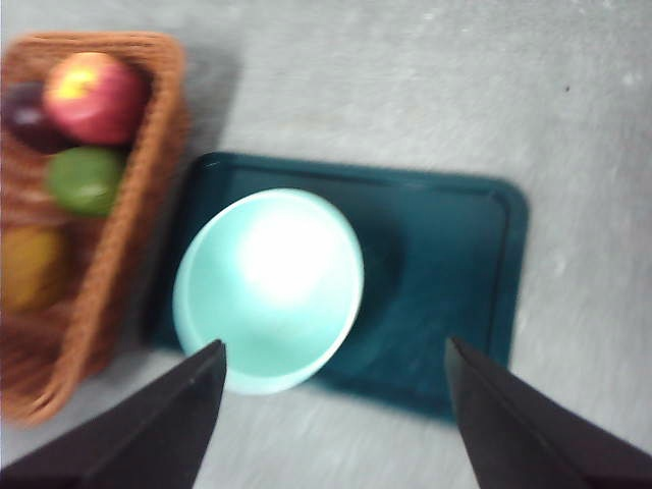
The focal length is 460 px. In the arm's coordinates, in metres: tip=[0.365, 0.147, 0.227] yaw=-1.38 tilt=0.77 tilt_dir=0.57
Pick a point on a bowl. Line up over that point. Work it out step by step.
Bowl: at (267, 286)
Spot straight below the gripper: (431, 382)
Offset right in the image ≈ -0.113 m
Offset up in the image ≈ 0.066 m
Image right, in the arm's axes = (cos(yaw), sin(yaw)) = (cos(-1.38), sin(-1.38)) = (0.190, -0.982)
Image up, in the arm's axes = (-sin(yaw), cos(yaw)) = (0.982, 0.190)
Move = offset right × image right + offset up × image up = -0.113 × (0.190, -0.982) + 0.066 × (0.982, 0.190) = (0.043, 0.124) m
Target = tip + move = (0.365, 0.147) + (0.043, 0.124) = (0.408, 0.271) m
Length of the move = √(0.043² + 0.124²) = 0.131 m
Already lined up (within 0.02 m)? 0.131 ≥ 0.02, so no
